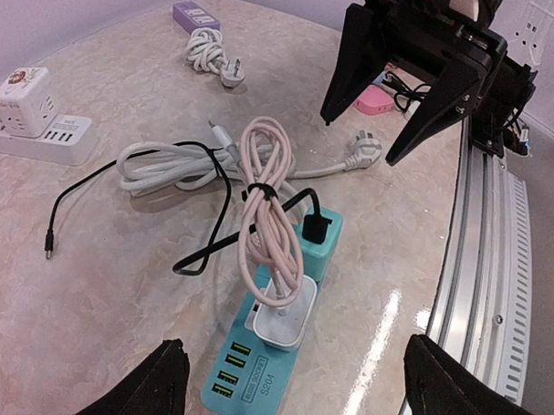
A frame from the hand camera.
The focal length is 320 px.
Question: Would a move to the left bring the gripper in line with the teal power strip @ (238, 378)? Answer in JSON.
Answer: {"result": true}

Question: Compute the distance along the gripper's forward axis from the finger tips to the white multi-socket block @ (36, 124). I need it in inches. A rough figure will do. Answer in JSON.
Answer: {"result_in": 8}

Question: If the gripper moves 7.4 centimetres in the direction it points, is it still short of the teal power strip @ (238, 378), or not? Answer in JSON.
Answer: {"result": false}

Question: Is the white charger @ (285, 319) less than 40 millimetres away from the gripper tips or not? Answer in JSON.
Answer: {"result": false}

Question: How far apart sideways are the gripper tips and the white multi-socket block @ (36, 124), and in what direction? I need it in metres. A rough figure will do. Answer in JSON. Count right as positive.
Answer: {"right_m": -0.27}

